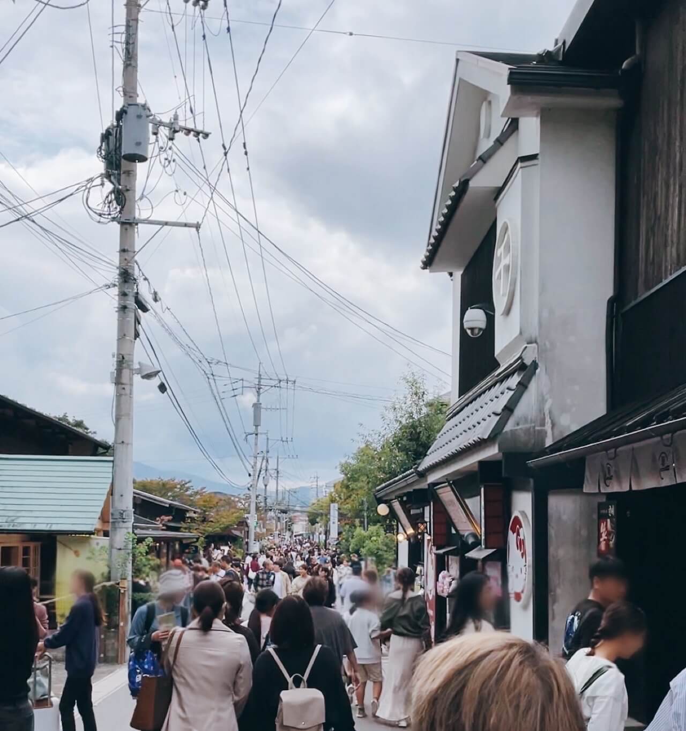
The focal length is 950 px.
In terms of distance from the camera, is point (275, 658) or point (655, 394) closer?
point (275, 658)

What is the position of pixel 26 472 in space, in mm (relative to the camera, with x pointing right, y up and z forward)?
(-6446, -2183, 19328)

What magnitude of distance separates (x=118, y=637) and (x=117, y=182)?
8375 millimetres

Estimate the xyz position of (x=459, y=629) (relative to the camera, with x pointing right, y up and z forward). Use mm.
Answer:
(976, -2222, 7980)

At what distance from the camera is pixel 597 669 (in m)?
4.52

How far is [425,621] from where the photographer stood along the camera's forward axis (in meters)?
11.6

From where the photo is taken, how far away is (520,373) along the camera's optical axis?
1025 centimetres

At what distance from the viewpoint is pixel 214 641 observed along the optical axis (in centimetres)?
630

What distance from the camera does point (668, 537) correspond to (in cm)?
903

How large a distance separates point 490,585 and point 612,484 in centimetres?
154

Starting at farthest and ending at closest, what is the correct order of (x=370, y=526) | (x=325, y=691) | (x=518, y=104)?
(x=370, y=526)
(x=518, y=104)
(x=325, y=691)

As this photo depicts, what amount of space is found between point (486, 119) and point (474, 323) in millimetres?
3465

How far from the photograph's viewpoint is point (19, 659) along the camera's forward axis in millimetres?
6109

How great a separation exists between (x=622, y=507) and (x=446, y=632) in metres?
2.31

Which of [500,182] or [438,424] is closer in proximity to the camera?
[500,182]

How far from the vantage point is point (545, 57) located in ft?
36.2

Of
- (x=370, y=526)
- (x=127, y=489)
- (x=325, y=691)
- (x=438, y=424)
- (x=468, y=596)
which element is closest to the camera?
(x=325, y=691)

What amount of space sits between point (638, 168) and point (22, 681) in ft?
24.1

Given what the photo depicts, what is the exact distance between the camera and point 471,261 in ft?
52.2

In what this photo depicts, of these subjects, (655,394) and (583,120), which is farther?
(583,120)

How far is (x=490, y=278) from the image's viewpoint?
45.2 feet

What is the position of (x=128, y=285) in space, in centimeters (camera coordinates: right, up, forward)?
(-395, 148, 1750)

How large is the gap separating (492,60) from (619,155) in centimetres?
280
